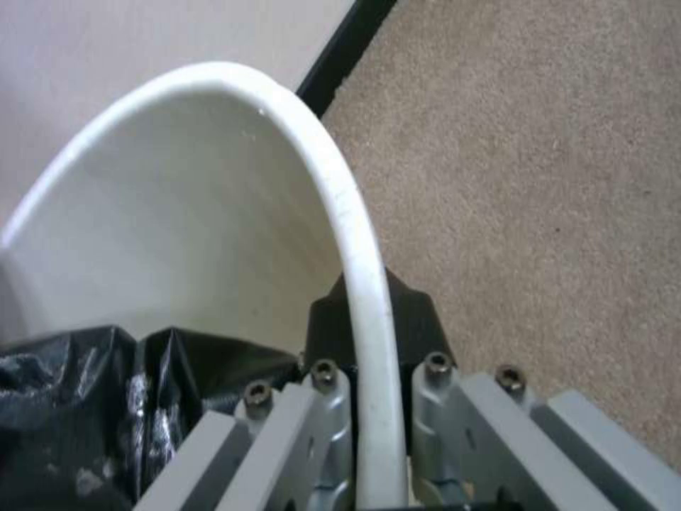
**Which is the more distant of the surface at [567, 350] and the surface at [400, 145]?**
surface at [400, 145]

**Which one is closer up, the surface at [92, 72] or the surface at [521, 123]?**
surface at [92, 72]

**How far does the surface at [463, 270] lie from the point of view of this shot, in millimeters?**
368

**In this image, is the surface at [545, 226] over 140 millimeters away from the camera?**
yes

